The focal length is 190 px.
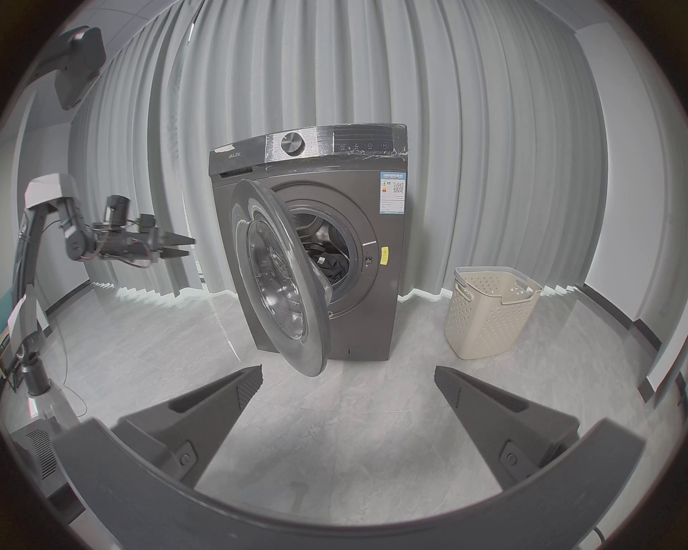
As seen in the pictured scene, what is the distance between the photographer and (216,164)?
445mm

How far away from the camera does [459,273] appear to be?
77.1cm

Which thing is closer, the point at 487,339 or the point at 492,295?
the point at 492,295

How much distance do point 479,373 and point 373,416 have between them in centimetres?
48.9

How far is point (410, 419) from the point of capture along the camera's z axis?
1.671ft

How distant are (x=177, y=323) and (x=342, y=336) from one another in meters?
1.137

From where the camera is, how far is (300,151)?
1.376 feet

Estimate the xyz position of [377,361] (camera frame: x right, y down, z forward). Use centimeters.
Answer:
(14.2, 37.6, 75.4)

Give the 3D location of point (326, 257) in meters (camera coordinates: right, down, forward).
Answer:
(-0.070, -0.066, 0.720)

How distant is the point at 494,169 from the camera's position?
81.8 centimetres

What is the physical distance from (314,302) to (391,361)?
661mm

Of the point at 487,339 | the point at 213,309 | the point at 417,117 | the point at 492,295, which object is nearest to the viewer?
the point at 492,295

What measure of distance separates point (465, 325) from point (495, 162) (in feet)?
3.162

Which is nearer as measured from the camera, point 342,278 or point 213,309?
point 342,278

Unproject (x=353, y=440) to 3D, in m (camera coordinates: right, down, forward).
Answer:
(0.026, 0.521, 0.459)

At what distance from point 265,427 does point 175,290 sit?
4.058 ft

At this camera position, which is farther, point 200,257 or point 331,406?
point 200,257

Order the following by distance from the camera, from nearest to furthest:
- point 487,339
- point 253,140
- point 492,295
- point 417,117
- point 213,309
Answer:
1. point 253,140
2. point 492,295
3. point 487,339
4. point 417,117
5. point 213,309

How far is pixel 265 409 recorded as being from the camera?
54.6cm

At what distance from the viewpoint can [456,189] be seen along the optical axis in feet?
2.956

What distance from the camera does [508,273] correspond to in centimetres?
75.6

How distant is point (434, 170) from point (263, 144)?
90.5 centimetres

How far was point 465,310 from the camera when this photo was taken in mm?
673
